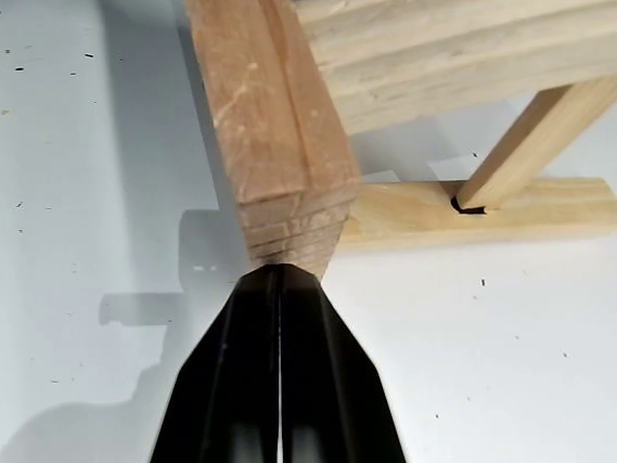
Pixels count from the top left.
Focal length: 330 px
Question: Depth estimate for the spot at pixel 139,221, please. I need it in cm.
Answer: 19.1 cm

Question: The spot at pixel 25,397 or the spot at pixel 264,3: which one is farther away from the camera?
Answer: the spot at pixel 25,397

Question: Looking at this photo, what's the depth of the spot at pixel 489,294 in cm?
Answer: 20.0 cm

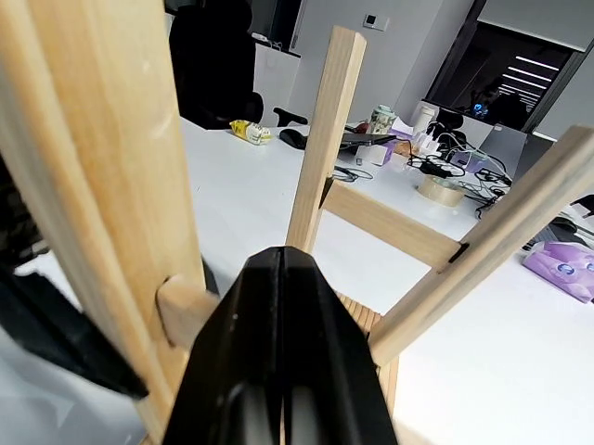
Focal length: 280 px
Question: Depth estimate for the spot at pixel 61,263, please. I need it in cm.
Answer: 8.0 cm

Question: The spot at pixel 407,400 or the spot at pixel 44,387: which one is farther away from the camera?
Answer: the spot at pixel 407,400

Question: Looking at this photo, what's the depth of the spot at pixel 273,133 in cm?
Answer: 86.9 cm

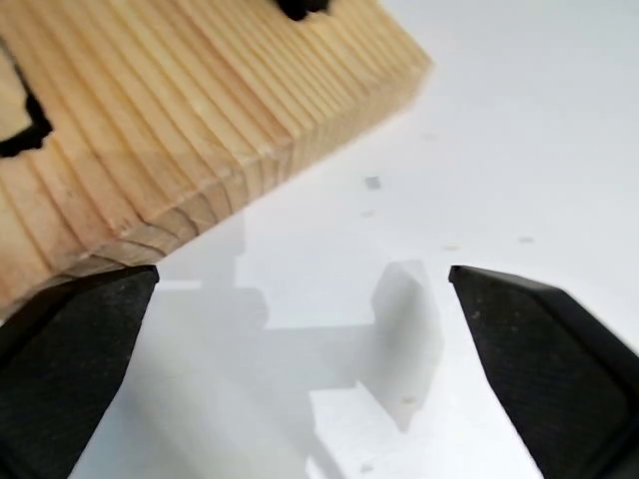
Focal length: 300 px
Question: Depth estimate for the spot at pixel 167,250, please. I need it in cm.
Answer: 11.0 cm

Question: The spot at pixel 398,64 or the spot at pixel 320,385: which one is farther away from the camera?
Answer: the spot at pixel 398,64

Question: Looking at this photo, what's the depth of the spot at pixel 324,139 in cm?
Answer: 12.3 cm

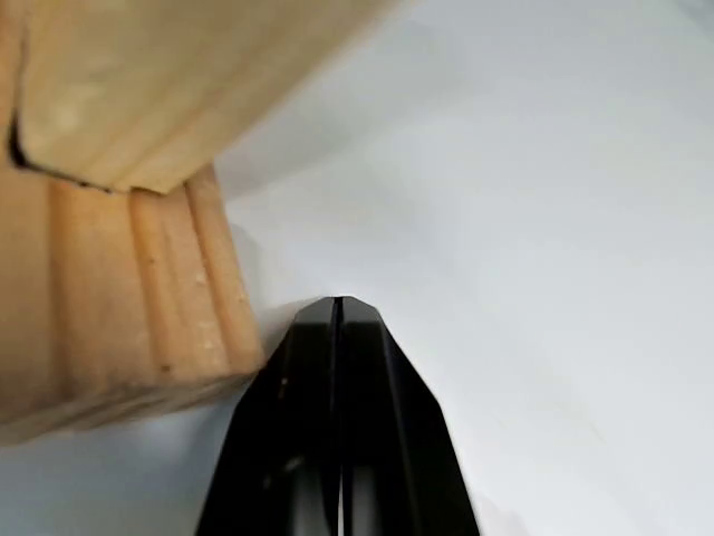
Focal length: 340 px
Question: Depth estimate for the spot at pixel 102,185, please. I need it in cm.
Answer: 6.3 cm

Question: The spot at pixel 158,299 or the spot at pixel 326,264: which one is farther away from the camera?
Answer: the spot at pixel 326,264

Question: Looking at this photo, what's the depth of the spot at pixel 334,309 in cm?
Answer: 9.0 cm

